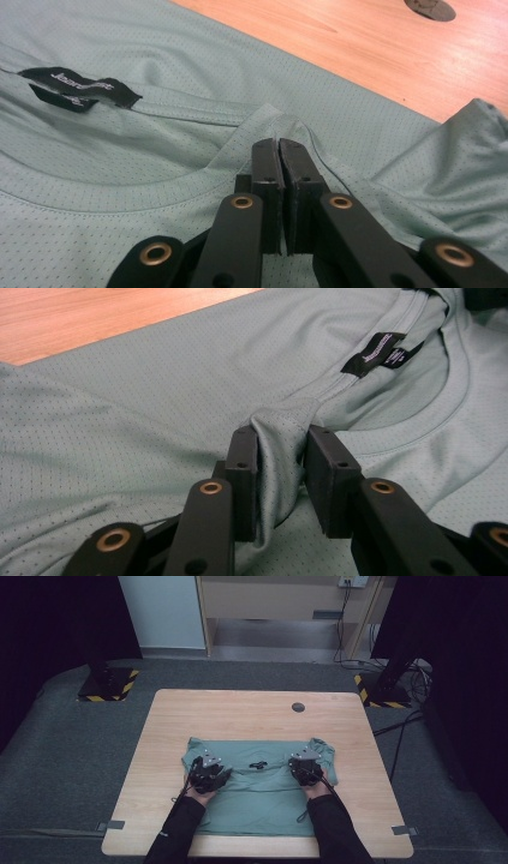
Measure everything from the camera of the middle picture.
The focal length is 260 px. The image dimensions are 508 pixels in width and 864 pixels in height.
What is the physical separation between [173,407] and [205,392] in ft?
0.06

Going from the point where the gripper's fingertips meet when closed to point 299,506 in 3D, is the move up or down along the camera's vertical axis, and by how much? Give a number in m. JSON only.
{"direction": "down", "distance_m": 0.020}

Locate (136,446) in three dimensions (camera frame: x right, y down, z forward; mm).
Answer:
(-47, 6, 104)

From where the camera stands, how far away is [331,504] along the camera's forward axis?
0.08 m

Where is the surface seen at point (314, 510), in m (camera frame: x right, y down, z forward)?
(0.022, 0.029, 0.096)

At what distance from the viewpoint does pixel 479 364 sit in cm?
17.7

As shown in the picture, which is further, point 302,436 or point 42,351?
point 42,351

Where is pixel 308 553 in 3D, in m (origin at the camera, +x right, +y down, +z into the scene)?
(0.018, 0.041, 0.088)

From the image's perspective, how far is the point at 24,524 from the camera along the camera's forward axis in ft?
0.27

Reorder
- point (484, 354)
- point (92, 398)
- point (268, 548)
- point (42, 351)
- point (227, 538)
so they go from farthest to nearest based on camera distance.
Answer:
point (484, 354), point (42, 351), point (92, 398), point (268, 548), point (227, 538)

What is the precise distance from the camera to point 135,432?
0.350 feet

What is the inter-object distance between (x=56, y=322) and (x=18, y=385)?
8.5cm

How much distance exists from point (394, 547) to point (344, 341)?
0.524 ft

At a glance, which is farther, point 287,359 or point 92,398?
point 287,359

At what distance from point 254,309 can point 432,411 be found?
13.6 centimetres

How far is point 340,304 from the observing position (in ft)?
0.66

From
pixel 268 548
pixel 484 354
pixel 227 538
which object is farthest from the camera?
pixel 484 354

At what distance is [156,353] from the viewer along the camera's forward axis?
159 millimetres

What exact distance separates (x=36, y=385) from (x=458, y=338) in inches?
10.28

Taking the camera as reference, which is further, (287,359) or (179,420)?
(287,359)

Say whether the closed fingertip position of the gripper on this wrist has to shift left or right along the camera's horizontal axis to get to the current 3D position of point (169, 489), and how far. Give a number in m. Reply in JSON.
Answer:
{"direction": "left", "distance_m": 0.040}

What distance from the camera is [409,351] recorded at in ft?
0.56

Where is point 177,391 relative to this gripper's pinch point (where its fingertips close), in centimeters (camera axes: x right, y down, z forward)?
(-5.0, -2.9, 2.3)

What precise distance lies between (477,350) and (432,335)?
3.1 centimetres

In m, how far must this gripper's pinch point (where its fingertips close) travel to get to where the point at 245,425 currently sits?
0.02

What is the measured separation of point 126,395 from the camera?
0.426 feet

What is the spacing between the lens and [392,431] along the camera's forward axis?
0.431 ft
